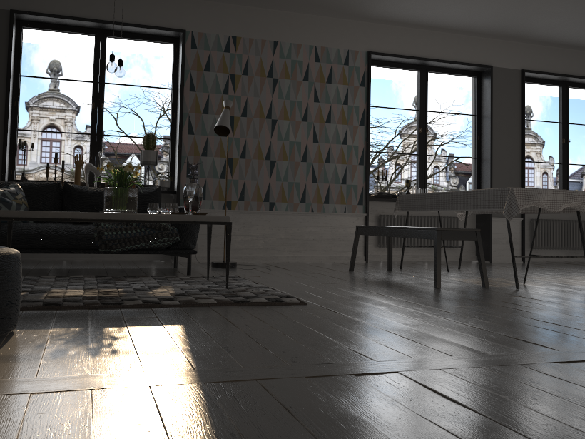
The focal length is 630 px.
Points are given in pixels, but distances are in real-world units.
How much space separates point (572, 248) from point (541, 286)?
14.2 feet

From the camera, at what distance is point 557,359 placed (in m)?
2.32

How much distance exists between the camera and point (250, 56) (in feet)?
24.0

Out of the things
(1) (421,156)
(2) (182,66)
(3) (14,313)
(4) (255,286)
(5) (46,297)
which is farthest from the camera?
(1) (421,156)

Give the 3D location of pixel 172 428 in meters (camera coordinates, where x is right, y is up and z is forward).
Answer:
(-0.28, -0.48, 1.48)

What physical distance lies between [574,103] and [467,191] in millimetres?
46681

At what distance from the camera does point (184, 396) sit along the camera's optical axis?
1.74 meters

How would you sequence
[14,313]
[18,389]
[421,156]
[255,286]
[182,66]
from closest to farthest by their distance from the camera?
[18,389]
[14,313]
[255,286]
[182,66]
[421,156]

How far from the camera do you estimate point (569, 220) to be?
29.5 feet

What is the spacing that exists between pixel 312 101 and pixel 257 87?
70 centimetres

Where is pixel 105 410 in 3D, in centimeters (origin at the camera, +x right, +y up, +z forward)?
(-46, -47, 160)

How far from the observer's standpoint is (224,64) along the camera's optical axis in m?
7.23

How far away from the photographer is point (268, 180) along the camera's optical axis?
740cm

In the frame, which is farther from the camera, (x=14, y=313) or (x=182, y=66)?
(x=182, y=66)

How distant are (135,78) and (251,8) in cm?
3145

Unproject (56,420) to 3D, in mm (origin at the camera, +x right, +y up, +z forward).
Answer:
(-553, -471, 1516)

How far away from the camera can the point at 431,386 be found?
191cm

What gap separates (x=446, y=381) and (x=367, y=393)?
0.30 metres

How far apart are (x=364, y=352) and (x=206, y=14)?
225 inches

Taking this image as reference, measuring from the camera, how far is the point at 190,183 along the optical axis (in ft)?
14.6

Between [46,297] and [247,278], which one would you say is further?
[247,278]

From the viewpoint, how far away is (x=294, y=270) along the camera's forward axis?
20.6 ft

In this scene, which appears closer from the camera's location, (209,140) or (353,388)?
(353,388)
